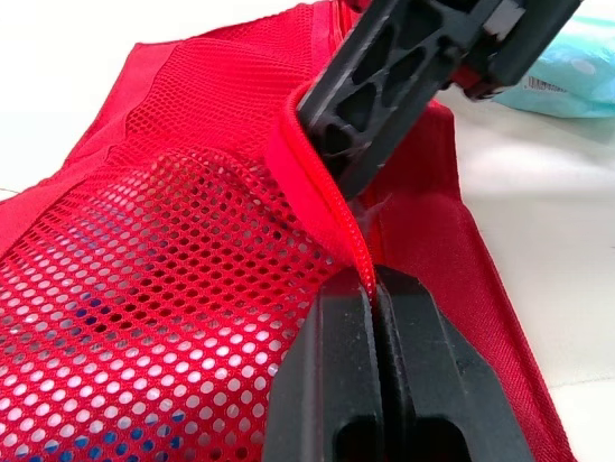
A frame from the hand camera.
Input: depth of pixel (158, 414)
Output: 0.093m
Input: Depth check: which is nearer the camera, pixel (294, 283) or pixel (92, 185)?
Output: pixel (294, 283)
Input: Out of pixel (6, 326) and pixel (500, 164), which one is the farther away?
Output: pixel (500, 164)
